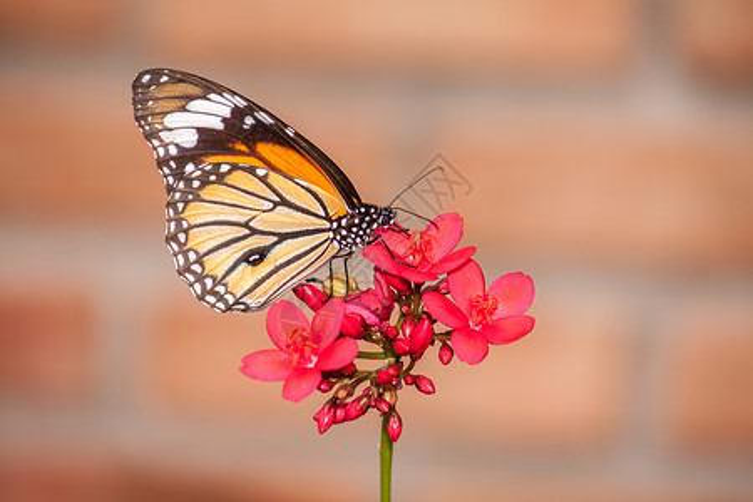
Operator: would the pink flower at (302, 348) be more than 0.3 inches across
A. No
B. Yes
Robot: B
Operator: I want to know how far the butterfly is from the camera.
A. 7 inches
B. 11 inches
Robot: B
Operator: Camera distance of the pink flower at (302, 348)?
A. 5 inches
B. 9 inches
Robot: B
